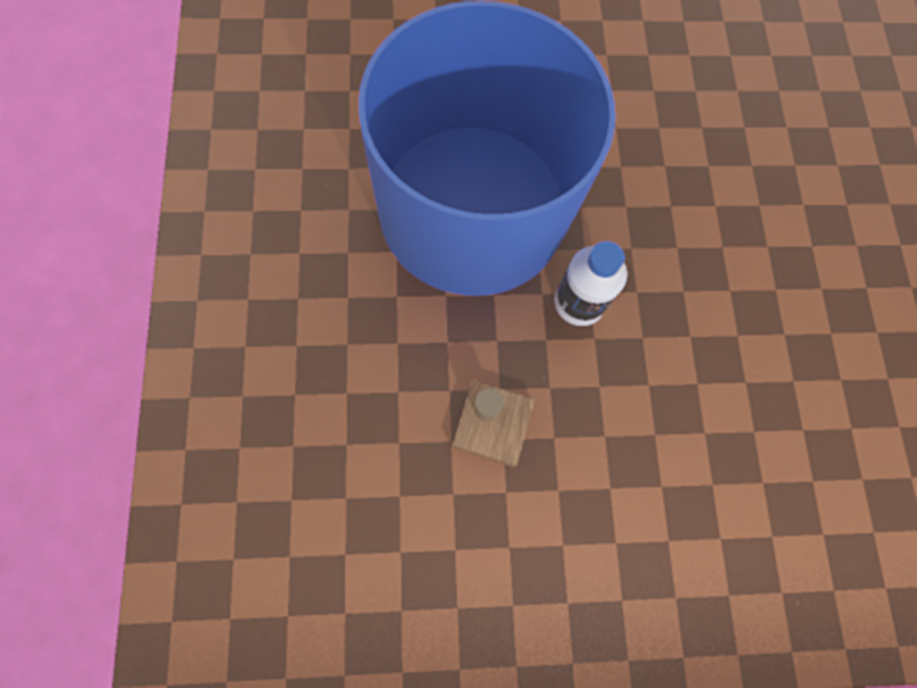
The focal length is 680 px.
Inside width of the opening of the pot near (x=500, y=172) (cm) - 20 cm
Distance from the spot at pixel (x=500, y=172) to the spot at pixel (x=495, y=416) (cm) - 28 cm
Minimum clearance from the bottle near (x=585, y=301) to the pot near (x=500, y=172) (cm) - 2 cm
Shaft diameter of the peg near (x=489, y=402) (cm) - 3 cm
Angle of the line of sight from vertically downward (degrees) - 18°
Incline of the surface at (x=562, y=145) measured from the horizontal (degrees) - 88°
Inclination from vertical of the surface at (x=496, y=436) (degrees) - 90°
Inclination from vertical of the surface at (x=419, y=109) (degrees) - 2°
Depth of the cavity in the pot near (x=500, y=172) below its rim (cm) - 17 cm
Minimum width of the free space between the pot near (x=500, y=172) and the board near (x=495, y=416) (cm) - 9 cm
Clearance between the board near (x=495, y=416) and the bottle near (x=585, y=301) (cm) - 9 cm
